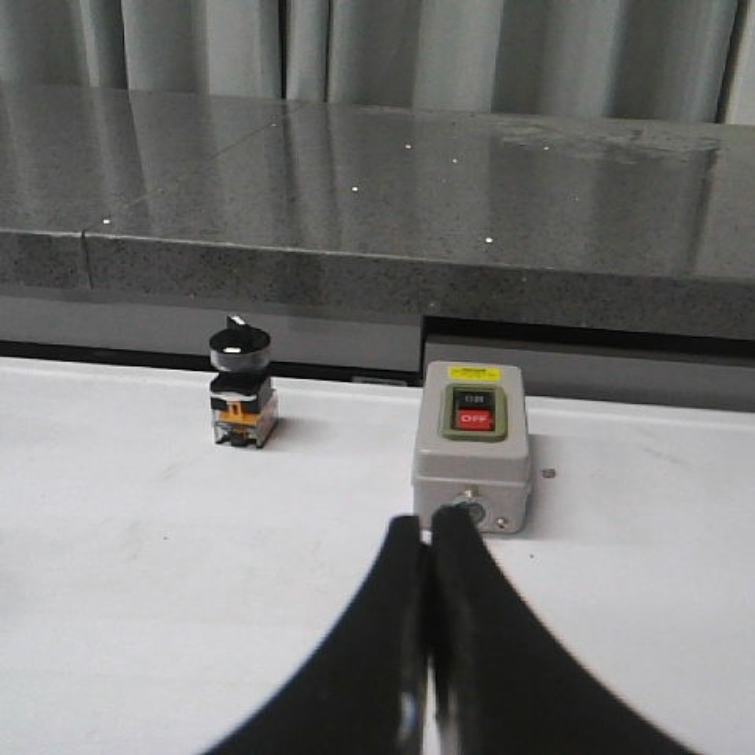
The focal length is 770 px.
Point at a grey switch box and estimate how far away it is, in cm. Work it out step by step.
Position in the image: (472, 449)
Edge pixels: (416, 443), (532, 451)
Apparent size = sqrt((532 - 416)**2 + (451 - 443)**2) = 116 px
Physical size ~ 5.8 cm
Distance = focal length * physical size / apparent size = 770 * 5.8 / 116 = 38.5 cm
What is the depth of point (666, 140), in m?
0.904
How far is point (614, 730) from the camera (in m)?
0.062
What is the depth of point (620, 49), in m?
1.037
